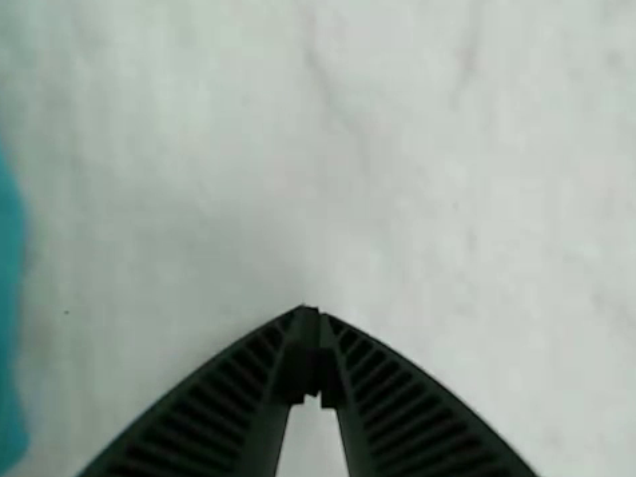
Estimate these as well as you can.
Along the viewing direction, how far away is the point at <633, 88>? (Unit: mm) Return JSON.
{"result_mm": 117}
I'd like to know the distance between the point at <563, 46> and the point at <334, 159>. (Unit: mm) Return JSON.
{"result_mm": 51}
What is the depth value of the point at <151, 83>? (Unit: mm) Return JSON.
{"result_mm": 130}
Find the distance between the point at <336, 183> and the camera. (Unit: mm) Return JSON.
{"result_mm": 128}
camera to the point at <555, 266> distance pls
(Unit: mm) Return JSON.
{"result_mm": 124}
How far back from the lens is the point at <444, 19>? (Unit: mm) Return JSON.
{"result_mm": 120}
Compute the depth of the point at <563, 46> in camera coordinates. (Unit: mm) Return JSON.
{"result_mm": 118}
